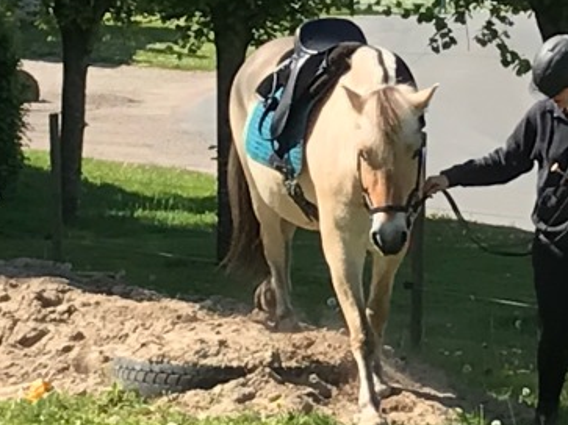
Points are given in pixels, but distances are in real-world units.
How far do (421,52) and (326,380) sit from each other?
125ft

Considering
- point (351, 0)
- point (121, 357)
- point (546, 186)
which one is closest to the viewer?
point (546, 186)

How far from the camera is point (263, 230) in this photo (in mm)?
10929

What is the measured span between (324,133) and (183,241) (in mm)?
8846

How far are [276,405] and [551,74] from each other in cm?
234

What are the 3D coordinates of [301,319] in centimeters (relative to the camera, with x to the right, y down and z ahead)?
(11, 71, 1131)

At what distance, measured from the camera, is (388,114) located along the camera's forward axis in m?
8.14

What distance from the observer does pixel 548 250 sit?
801cm

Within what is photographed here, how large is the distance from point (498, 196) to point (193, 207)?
5337mm

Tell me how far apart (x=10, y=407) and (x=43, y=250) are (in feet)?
22.8

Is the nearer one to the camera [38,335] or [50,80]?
[38,335]

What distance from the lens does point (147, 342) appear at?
9696mm

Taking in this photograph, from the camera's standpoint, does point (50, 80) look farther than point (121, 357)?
Yes

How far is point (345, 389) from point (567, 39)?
8.37ft

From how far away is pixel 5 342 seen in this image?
10169 millimetres

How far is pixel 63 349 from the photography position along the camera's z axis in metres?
9.94

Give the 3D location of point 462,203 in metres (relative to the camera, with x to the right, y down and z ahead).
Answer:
(2.49, -0.12, 23.63)

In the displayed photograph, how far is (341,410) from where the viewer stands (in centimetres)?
886

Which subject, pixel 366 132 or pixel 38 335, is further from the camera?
pixel 38 335

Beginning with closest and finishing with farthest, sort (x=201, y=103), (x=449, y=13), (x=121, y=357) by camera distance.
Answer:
(x=121, y=357) < (x=449, y=13) < (x=201, y=103)

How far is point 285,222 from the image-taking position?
10.9 meters

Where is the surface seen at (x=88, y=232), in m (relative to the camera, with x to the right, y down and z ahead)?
(-2.09, 0.21, 18.22)

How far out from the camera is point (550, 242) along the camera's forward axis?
7.98 meters
